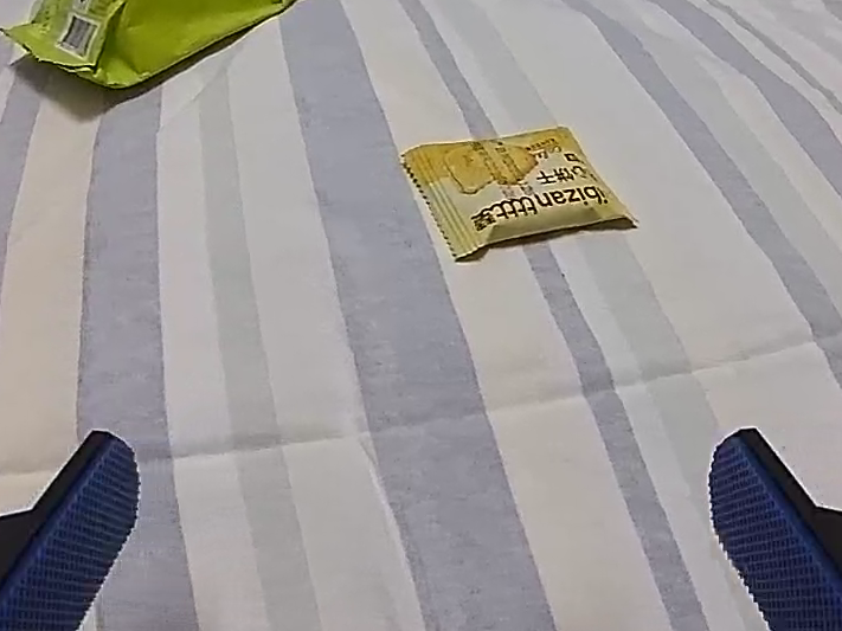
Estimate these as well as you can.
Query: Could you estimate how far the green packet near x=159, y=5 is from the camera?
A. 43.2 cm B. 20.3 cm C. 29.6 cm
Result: C
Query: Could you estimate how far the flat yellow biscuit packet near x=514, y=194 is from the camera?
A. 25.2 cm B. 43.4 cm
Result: A
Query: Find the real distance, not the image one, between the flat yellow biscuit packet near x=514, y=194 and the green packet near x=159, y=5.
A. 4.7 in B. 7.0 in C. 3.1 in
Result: B
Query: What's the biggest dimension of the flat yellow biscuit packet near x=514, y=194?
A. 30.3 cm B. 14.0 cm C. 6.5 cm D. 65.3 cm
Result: C
